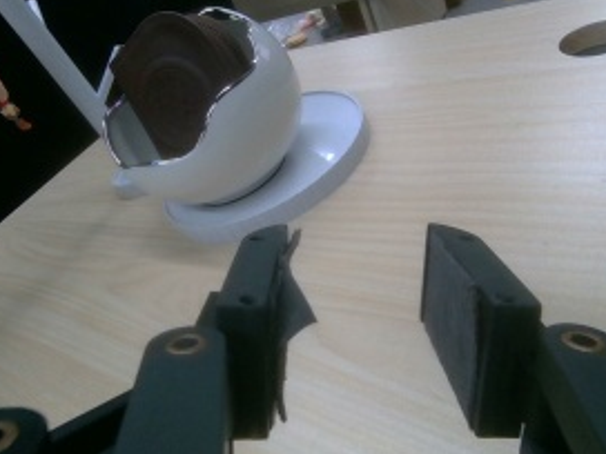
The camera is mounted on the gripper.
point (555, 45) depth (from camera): 0.339m
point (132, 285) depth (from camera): 0.332m
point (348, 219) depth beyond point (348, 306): 0.051m
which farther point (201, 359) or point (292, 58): point (292, 58)
